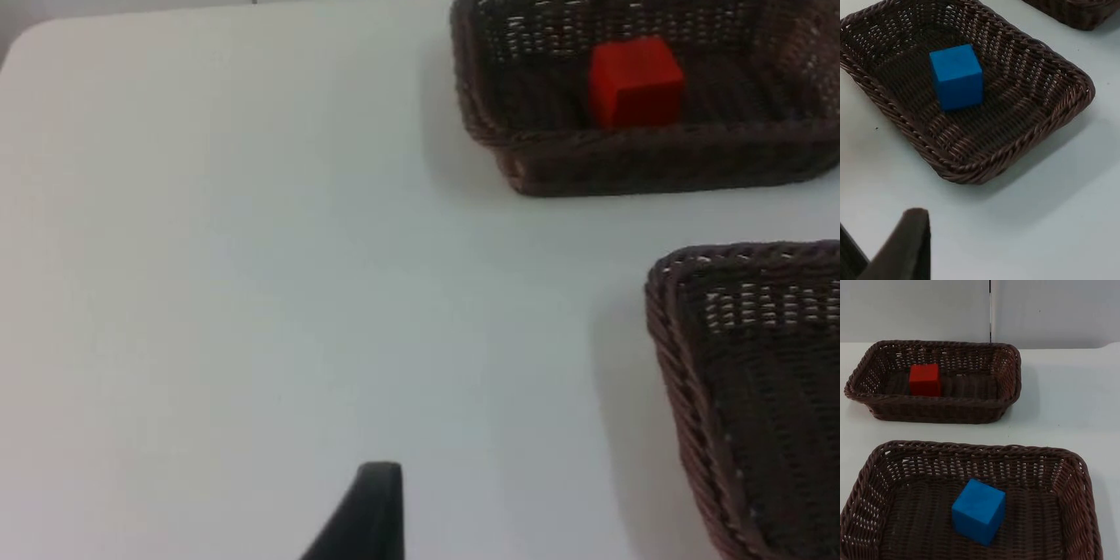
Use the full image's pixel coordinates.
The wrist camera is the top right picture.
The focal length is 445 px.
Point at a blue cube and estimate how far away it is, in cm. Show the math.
Pixel: (957, 77)
Opposite edges: (951, 48), (965, 108)
Size in pixels = √((965 - 951)² + (108 - 48)²) = 62 px
True size ≈ 7.0 cm
Distance = focal length × true size / size in pixels = 445 × 7.0 / 62 = 50.2 cm
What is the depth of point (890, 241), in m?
0.094
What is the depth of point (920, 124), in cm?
50.2
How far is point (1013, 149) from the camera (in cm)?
40.9
